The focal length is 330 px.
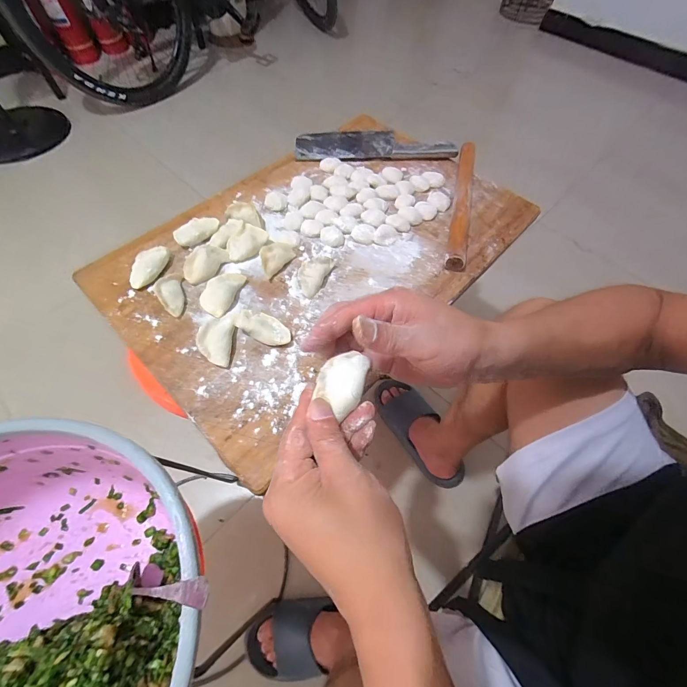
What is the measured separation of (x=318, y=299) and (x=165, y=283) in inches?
7.59

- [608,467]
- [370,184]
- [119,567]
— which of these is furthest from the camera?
[370,184]

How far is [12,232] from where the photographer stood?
1399 millimetres

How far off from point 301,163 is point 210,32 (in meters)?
2.056

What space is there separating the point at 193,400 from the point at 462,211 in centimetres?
45.1

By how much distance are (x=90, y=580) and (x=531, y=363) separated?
0.441 meters

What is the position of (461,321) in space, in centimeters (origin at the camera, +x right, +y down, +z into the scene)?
(9.0, -1.7, 25.2)

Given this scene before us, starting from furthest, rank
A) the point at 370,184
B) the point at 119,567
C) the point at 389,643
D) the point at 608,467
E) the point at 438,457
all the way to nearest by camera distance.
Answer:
the point at 438,457, the point at 370,184, the point at 608,467, the point at 119,567, the point at 389,643

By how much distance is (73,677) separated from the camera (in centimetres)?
23.8

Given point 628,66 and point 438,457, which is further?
point 628,66

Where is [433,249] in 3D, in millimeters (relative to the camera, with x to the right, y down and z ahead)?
(133, -138, 485)

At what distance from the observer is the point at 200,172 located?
5.657 feet

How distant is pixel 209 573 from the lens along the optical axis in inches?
25.01

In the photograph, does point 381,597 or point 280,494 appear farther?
point 280,494

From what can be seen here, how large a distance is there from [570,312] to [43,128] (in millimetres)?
2220

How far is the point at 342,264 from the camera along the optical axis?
465mm

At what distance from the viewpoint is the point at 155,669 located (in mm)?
256

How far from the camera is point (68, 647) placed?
248mm

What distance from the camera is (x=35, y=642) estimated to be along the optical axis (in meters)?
0.253

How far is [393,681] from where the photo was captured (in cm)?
16.1

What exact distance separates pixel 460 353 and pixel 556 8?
259.3cm

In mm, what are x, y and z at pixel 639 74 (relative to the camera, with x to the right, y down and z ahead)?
(1643, -1496, 1837)

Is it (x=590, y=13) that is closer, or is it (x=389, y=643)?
(x=389, y=643)
